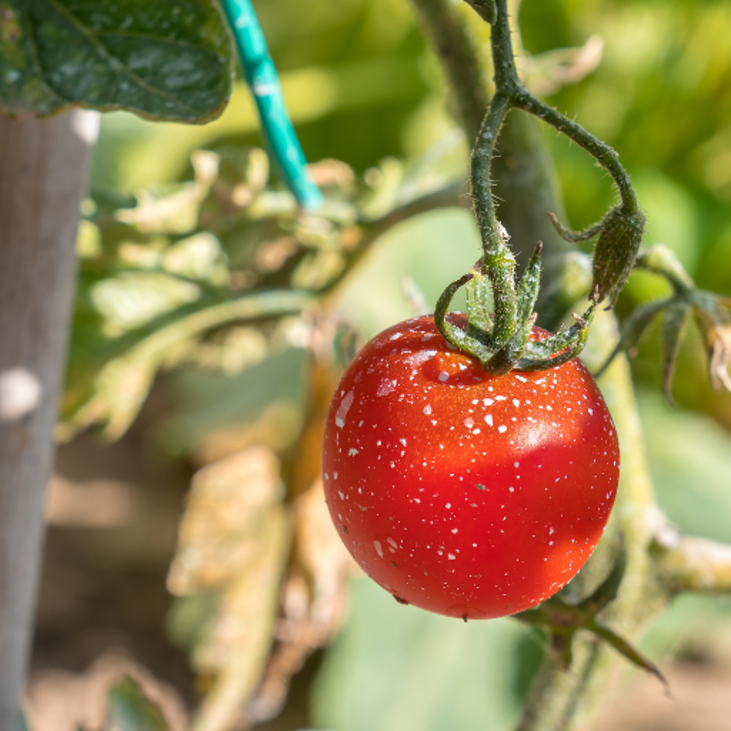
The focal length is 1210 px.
Question: What's the ripe red tomato at column 466, row 474's width?
[A] 48 millimetres
[B] 34 millimetres
Answer: [B] 34 millimetres

Question: Width of the curved stem at column 581, row 142 please. Answer in millimetres.
Answer: 2 millimetres

Question: the small green leaf at column 671, row 341, width
Answer in millimetres.
Answer: 3 millimetres

Question: Compared to 31 millimetres, is the green calyx at column 517, row 330 wider?
[A] No
[B] Yes
Answer: [A] No

Question: I need the length of the small green leaf at column 671, row 341. Answer in millimetres.
Answer: 14 millimetres

Question: Guess the length of the curved stem at column 581, row 142. Answer in millimetres.
Answer: 18 millimetres

Question: I'd like the distance from the camera to the ripe red tomato at column 466, row 474.
[A] 138 millimetres
[B] 206 millimetres
[C] 308 millimetres
[D] 93 millimetres
Answer: [A] 138 millimetres

